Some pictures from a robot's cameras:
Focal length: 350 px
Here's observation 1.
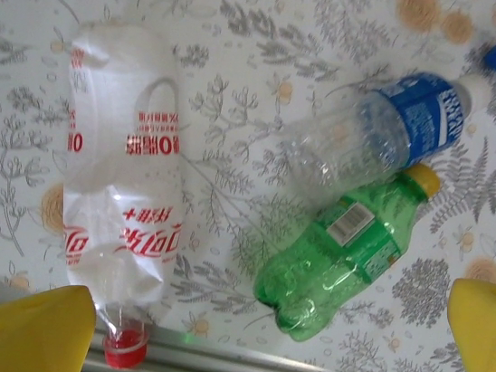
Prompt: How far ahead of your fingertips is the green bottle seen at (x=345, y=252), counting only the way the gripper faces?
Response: approximately 12 centimetres

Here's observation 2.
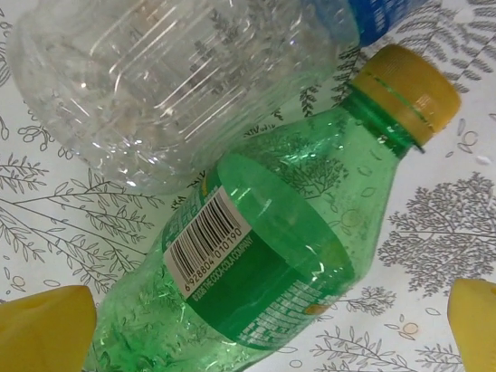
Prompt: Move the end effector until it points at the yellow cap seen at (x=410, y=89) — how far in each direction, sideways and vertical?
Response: right by 4 centimetres / up by 5 centimetres

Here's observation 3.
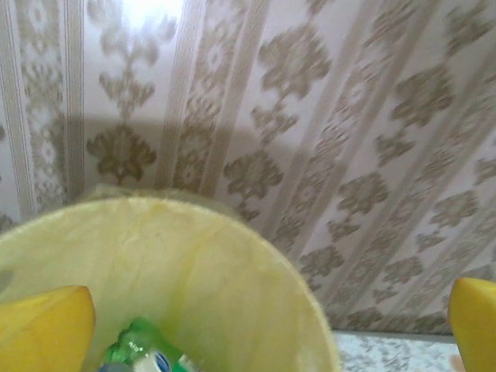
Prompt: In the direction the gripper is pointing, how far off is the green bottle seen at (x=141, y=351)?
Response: approximately 18 centimetres

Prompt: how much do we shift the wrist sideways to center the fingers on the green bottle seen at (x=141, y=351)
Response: left by 13 centimetres

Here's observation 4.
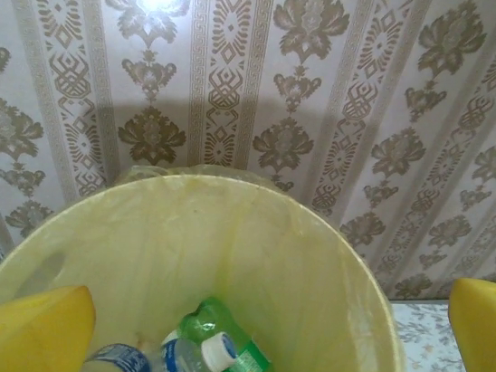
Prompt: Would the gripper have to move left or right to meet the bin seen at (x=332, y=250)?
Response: right

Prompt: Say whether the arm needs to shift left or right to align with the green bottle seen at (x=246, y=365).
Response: left

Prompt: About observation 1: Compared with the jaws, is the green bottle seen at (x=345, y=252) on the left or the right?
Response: right

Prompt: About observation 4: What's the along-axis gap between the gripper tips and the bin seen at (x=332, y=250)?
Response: approximately 17 centimetres

